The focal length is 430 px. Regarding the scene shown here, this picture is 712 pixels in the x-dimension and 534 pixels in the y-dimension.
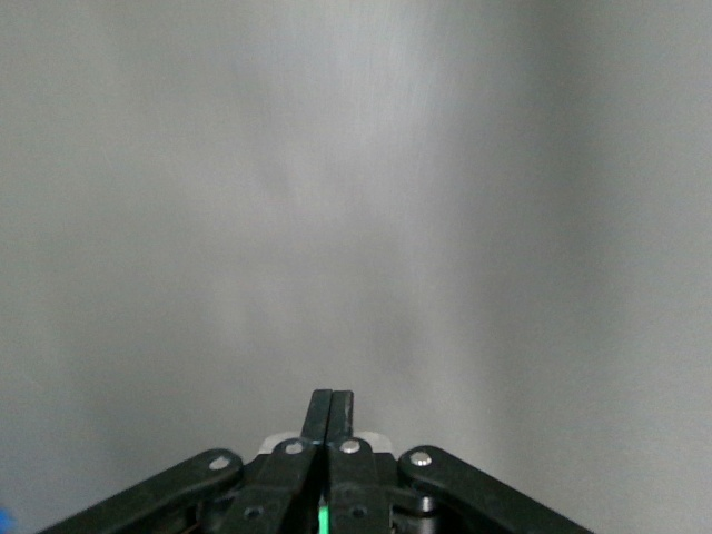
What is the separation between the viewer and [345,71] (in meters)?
0.274

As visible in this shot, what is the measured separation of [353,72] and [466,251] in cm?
13.8

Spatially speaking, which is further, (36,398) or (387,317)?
(36,398)

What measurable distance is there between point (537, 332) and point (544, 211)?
8.4 cm

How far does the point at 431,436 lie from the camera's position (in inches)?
12.72

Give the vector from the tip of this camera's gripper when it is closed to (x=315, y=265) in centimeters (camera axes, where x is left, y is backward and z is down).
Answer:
(2.0, -13.6, -6.7)

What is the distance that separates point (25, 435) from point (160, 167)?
0.792 feet

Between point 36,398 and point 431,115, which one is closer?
point 431,115

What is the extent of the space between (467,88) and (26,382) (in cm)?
38.5

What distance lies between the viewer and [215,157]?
0.946 feet

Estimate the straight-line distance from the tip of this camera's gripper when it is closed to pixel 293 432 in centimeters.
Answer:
17.9

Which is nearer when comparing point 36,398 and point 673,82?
point 673,82

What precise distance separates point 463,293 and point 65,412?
31.6cm

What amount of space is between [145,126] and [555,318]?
309mm

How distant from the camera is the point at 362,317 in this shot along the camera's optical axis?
12.08 inches

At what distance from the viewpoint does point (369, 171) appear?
0.938 ft

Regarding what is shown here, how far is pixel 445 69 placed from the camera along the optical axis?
27.1cm

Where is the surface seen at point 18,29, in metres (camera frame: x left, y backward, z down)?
(0.219, -0.276, -0.156)

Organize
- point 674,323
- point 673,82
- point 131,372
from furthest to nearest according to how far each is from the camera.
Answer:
point 131,372 → point 674,323 → point 673,82

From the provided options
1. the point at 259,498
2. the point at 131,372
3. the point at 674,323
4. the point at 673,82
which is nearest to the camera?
the point at 259,498

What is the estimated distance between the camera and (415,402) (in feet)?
1.043

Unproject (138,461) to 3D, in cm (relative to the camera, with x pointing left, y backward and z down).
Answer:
(17.4, -33.7, 14.9)

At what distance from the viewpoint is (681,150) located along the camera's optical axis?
0.274 metres

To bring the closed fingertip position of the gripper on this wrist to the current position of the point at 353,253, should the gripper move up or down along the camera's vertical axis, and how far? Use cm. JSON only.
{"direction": "up", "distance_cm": 7.5}

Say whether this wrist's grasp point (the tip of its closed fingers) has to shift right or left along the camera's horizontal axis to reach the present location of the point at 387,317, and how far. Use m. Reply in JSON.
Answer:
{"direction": "right", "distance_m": 0.030}

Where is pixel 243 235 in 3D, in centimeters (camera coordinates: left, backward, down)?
(8.0, -29.8, -2.5)

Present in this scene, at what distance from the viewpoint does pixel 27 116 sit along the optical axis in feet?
0.942
